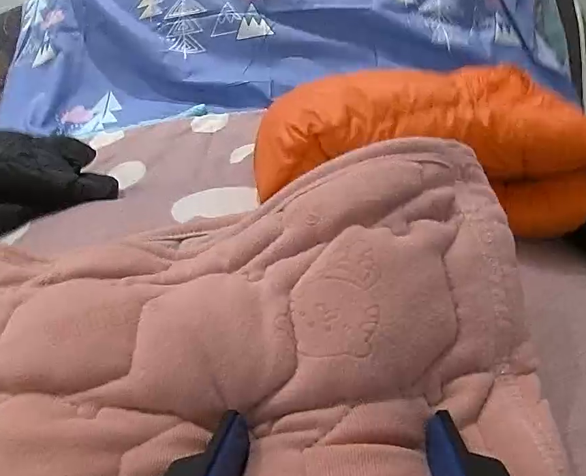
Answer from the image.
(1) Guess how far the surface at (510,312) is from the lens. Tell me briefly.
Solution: The surface at (510,312) sits about 121 mm away.
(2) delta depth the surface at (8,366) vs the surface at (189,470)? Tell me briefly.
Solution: Approximately 30 mm.
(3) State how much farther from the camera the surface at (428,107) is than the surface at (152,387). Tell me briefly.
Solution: Looks like 134 mm.
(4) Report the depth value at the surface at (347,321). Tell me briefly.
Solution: Somewhere near 116 mm.
